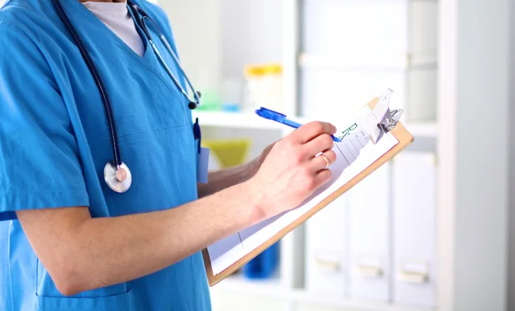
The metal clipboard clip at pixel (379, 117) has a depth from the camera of 4.2ft.
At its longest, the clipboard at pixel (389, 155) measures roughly 1.0ft.
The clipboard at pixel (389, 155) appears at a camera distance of 4.2ft.
